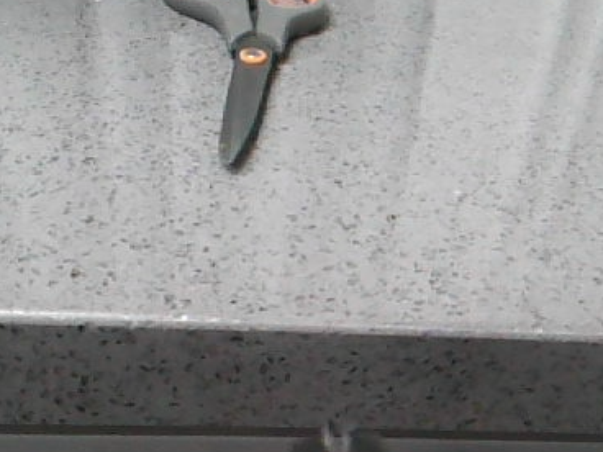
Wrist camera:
How far off is the scissors at column 244, row 33 from whoever took this picture (centimetres)? Format: JSON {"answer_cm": 35}
How far off is point column 266, row 90 from whoever took this picture (centimetres)? Format: JSON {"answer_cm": 32}
How far off is point column 592, row 334 from whoever took this picture (centimetres)? Format: JSON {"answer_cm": 21}
How far off is point column 479, row 141 from whoever took this picture (centimetres)? Format: JSON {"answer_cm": 31}
How far off is point column 410, row 115 from whoever took this picture (centimetres)? Format: JSON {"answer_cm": 32}
How far off is point column 128, row 216 from whoever took this picture (centimetres)? Format: JSON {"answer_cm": 24}
Does the camera see point column 571, row 149 from a shorter distance than point column 513, row 356? Format: JSON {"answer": false}
What distance is there between the scissors at column 244, row 33 and point column 479, row 141 (centimetres)? Format: JSON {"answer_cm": 12}
